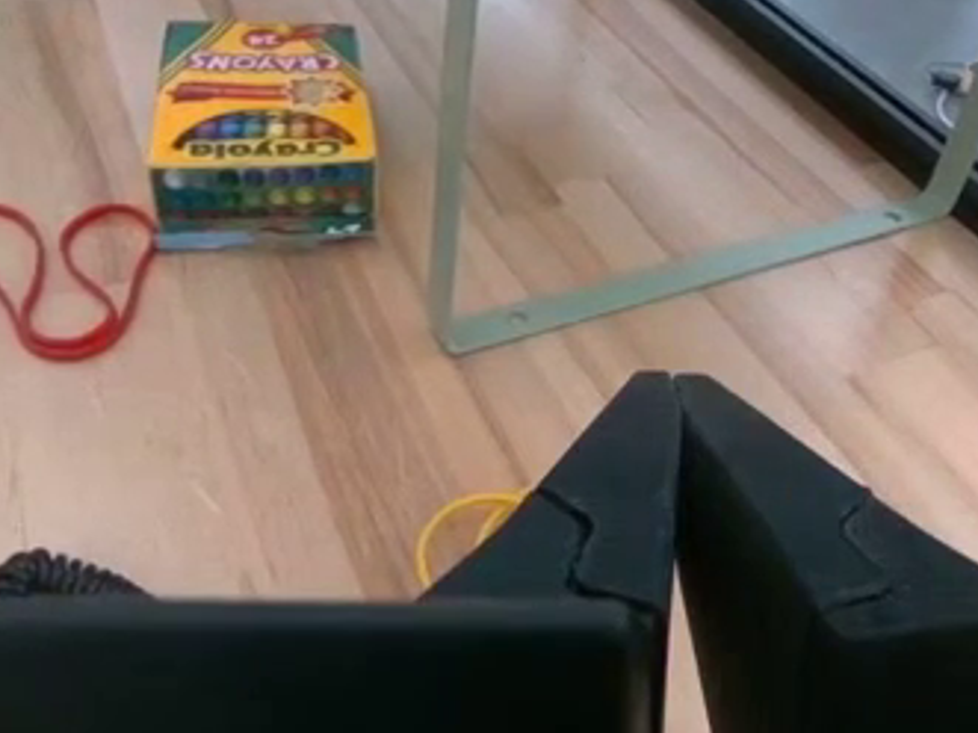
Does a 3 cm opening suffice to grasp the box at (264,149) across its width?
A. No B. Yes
A.
